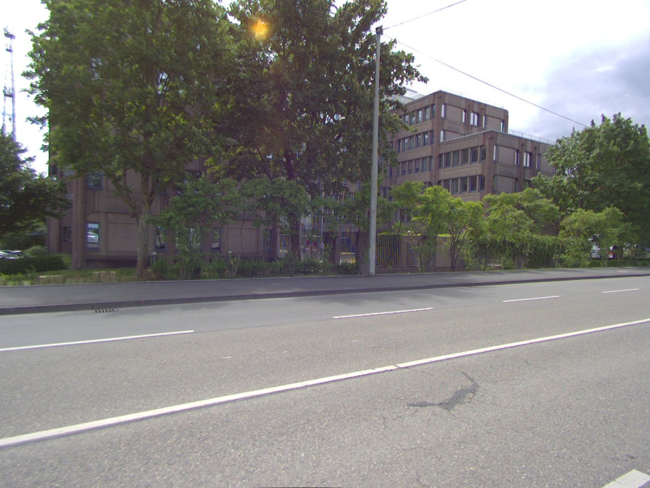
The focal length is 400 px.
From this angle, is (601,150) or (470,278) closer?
(470,278)

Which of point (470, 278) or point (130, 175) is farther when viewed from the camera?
point (130, 175)

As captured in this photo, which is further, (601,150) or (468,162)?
(468,162)

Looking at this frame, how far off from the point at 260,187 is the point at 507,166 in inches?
1466

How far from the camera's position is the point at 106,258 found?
77.3ft

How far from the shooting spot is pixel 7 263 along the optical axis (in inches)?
872

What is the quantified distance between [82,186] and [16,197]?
4.55m

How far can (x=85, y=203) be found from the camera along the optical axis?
75.4 feet

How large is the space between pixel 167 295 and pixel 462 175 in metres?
41.6

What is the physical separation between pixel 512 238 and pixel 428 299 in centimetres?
1949

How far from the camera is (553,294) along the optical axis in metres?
12.9

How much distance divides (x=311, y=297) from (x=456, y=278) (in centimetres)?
768

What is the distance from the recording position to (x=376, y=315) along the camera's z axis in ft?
28.3

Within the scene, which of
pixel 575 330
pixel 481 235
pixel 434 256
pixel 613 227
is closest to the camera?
pixel 575 330

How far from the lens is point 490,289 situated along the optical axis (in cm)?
1375

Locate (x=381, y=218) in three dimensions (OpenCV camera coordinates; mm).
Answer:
(2811, -1209, 20382)

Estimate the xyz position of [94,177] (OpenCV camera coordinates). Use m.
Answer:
(-15.71, -4.32, 26.45)

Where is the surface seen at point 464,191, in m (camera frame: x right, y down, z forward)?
(15.34, -5.52, 44.87)

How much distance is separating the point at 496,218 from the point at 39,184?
26.9 meters

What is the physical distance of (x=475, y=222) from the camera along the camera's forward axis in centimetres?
2253

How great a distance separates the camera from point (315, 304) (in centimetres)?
973

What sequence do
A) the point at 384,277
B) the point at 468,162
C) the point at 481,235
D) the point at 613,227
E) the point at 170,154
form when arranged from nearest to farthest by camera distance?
the point at 384,277, the point at 170,154, the point at 481,235, the point at 613,227, the point at 468,162

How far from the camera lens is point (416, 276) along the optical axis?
16401mm
